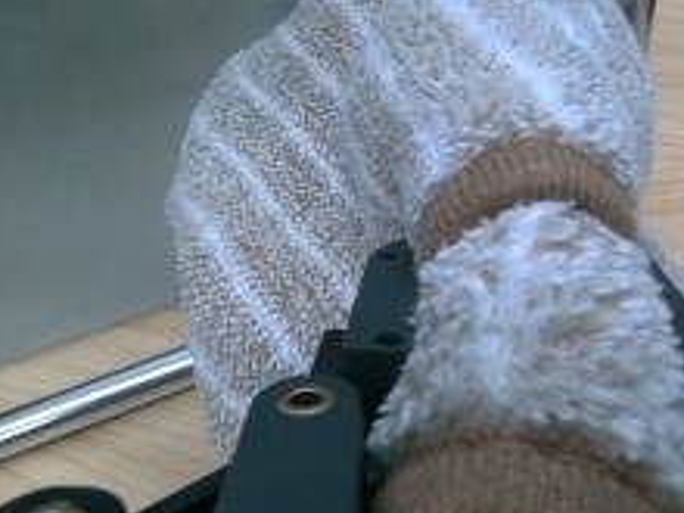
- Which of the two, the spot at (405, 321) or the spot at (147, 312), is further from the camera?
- I'd go with the spot at (147, 312).
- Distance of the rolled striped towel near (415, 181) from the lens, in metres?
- 0.096 m.
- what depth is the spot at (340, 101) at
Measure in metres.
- I'd say 0.119 m.
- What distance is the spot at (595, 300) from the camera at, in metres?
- That's 0.069 m.
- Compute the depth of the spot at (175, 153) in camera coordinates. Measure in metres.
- Close to 0.248 m.
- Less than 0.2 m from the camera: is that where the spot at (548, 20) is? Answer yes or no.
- Yes.
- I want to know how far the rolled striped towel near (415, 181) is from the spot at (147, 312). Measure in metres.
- Estimated: 0.118 m.
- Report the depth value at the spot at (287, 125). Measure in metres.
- It's 0.124 m away.
